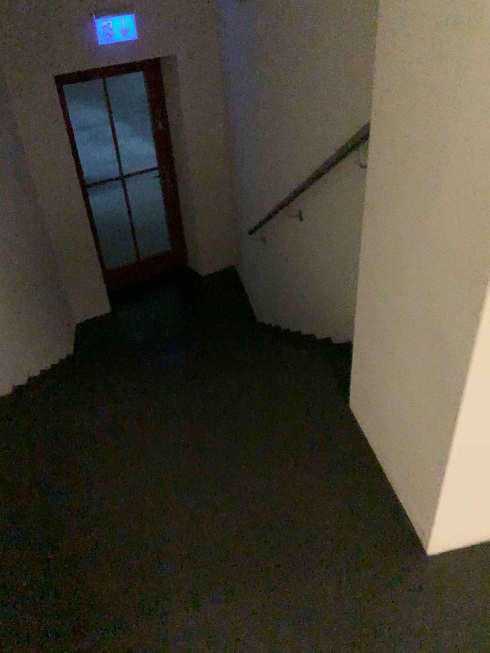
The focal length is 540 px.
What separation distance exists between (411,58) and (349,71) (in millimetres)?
968

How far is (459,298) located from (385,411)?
23.0 inches

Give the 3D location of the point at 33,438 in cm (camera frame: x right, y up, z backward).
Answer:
(-72, -41, -186)

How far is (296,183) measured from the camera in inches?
115

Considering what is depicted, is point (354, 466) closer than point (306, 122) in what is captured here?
Yes

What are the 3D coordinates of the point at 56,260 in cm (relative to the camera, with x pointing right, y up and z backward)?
(-159, 50, -459)

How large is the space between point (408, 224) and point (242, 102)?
116 inches

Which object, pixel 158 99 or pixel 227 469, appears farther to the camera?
pixel 158 99

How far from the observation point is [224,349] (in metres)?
3.13

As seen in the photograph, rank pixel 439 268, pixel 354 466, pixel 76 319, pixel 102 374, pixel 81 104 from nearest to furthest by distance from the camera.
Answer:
pixel 439 268, pixel 354 466, pixel 102 374, pixel 81 104, pixel 76 319

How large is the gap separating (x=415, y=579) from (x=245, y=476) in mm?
553

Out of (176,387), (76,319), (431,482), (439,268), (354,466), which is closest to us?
(439,268)

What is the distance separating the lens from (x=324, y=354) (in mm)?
2479

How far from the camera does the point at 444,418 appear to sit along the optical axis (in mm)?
1214

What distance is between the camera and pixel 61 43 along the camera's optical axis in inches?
156

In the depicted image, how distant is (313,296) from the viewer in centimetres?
298

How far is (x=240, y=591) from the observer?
1381mm

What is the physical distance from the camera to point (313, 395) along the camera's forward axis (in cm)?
196

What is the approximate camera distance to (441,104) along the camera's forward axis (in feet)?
3.29

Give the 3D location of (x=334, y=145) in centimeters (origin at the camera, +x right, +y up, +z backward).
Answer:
(38, 73, -227)

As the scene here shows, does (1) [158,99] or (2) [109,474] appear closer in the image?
(2) [109,474]

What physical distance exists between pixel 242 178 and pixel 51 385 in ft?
7.77

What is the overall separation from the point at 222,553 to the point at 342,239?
143cm
